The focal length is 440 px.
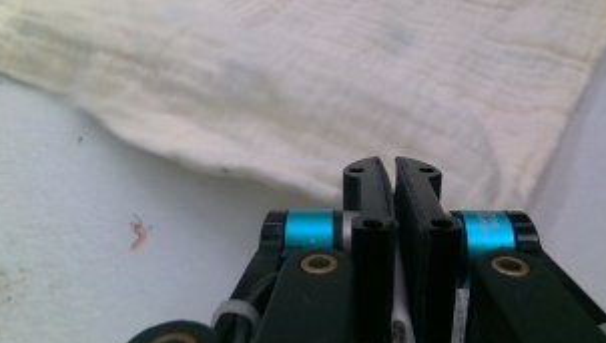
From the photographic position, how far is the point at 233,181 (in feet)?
0.53

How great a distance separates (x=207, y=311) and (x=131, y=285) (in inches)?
1.07

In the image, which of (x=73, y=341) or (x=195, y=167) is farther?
(x=195, y=167)

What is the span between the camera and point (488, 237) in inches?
3.03

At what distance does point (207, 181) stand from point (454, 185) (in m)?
0.09

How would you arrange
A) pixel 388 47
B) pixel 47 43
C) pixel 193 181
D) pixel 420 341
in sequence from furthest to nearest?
pixel 47 43 → pixel 388 47 → pixel 193 181 → pixel 420 341

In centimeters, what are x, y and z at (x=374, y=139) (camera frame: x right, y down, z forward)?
(2.6, -1.1, 15.3)

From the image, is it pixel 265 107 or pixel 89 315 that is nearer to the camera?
pixel 89 315

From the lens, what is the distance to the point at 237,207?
153 mm

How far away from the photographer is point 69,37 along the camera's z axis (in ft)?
0.68

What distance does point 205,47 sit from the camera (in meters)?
0.18

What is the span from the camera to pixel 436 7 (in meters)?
0.21

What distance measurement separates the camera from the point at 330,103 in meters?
0.16

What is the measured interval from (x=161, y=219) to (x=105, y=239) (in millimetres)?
19

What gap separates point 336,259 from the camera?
73 millimetres

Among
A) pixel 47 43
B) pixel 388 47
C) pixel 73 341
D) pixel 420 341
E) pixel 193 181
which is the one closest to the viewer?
pixel 420 341

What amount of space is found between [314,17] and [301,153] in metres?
0.09

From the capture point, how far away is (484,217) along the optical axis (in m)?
0.08

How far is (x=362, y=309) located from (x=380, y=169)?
0.129 feet

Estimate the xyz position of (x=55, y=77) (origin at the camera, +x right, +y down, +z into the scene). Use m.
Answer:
(-0.110, -0.042, 0.205)

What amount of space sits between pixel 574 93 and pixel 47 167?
209 millimetres

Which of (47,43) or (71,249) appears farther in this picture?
(47,43)

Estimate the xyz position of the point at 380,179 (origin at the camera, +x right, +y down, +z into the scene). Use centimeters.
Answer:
(1.8, 0.2, 10.0)
